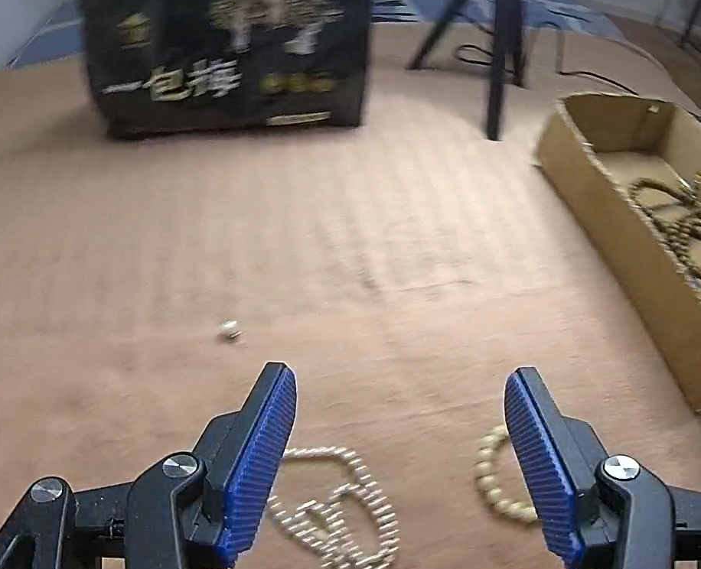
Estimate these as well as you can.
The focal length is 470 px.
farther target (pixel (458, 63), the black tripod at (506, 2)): pixel (458, 63)
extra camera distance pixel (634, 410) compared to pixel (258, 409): 0.146 m
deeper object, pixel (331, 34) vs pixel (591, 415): pixel (331, 34)
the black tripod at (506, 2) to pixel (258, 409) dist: 0.385 m
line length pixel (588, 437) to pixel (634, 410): 0.208 m
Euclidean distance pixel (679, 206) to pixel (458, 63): 0.282 m
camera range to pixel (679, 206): 0.346 m
